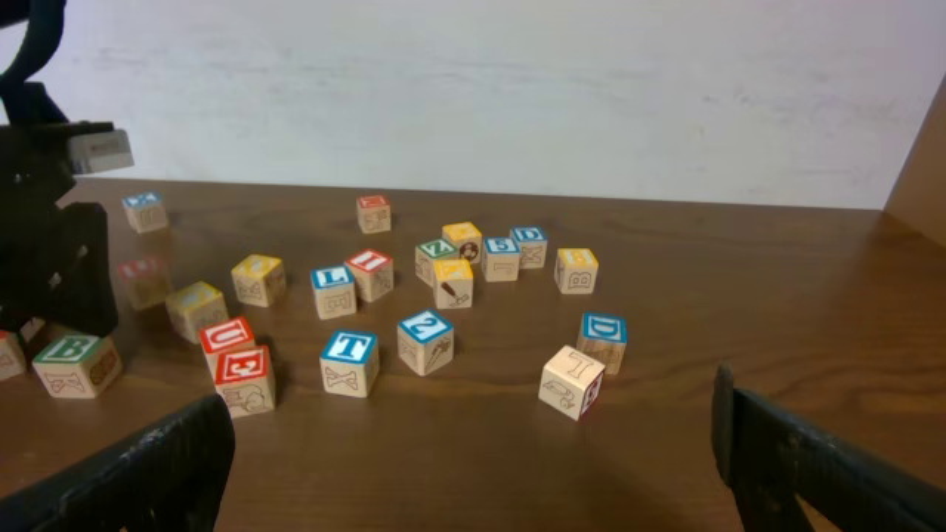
Q: When listing objects in order starting from the image's left edge, does the ball block at pixel (77, 364) come after or before the gripper?
A: before
Q: If the camera were pointing due north, would the yellow-faced cube at pixel (257, 272) be west or east of the ball block at pixel (77, 364)?
A: east
Q: If a waterline drawn on the image rose steadily from its bottom edge, which of the yellow-faced cube at pixel (257, 272) or the ball block at pixel (77, 364) would it reach last?
A: the yellow-faced cube
Q: If this image loads line by line from the bottom up, which of the yellow-faced cube at pixel (257, 272) or the ball block at pixel (77, 364) appears on screen first?
A: the ball block
